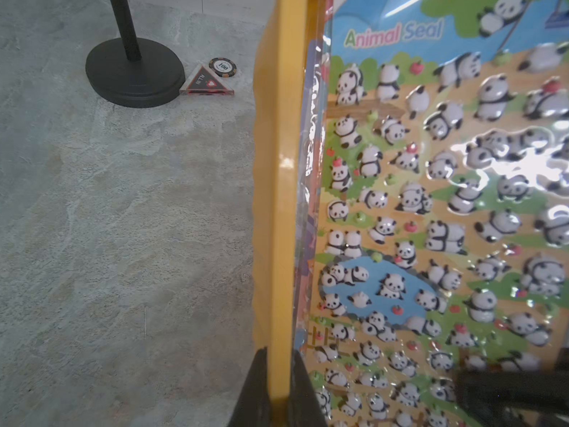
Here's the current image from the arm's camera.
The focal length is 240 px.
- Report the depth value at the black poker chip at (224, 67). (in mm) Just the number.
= 343
